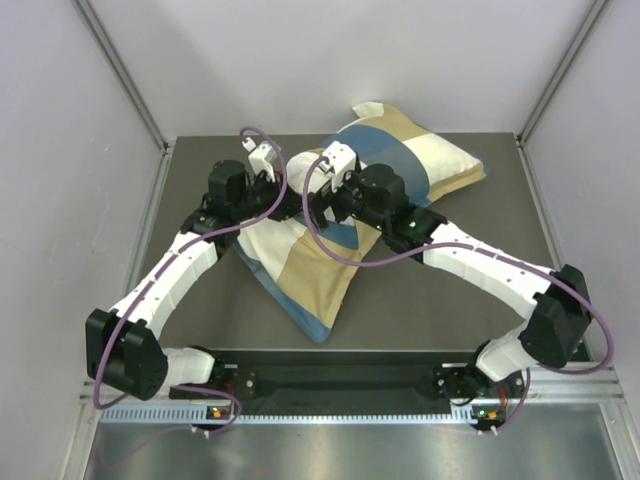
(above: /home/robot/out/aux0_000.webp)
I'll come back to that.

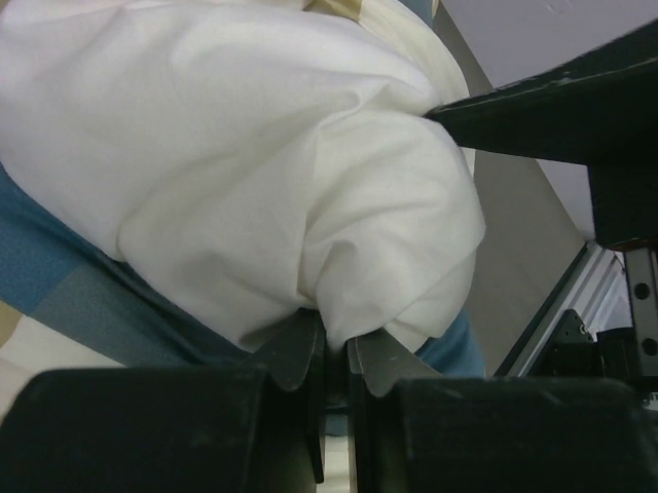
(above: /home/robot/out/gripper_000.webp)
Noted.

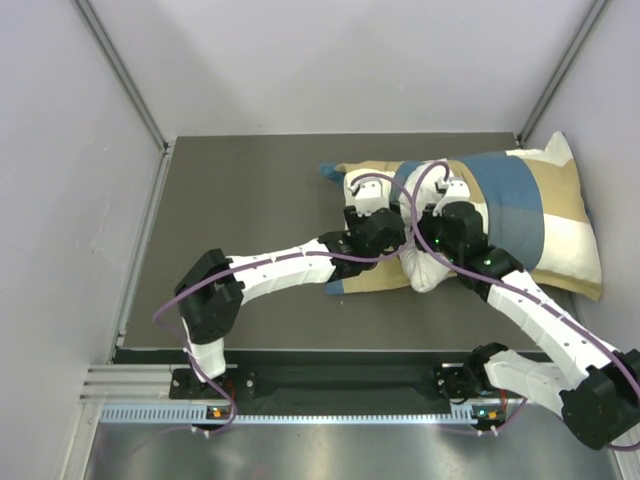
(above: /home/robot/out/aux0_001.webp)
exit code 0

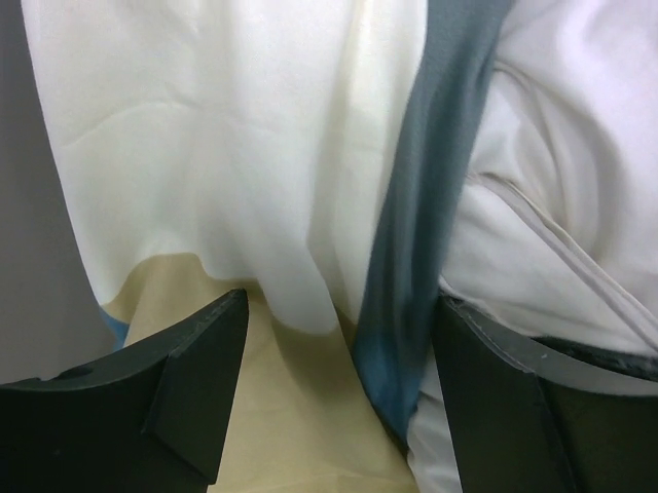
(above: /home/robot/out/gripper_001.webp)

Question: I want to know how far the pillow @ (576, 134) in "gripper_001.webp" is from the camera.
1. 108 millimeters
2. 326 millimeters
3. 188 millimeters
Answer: 1

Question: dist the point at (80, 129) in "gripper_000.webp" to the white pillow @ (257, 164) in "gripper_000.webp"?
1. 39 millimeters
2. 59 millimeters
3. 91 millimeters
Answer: 2

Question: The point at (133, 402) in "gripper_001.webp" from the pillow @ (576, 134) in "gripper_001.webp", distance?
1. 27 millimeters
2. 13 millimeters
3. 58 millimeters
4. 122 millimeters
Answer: 4

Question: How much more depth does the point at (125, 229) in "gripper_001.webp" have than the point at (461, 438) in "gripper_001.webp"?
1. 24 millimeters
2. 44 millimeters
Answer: 2

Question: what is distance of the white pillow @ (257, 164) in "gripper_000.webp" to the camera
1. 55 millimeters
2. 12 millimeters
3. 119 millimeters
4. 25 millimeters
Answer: 3

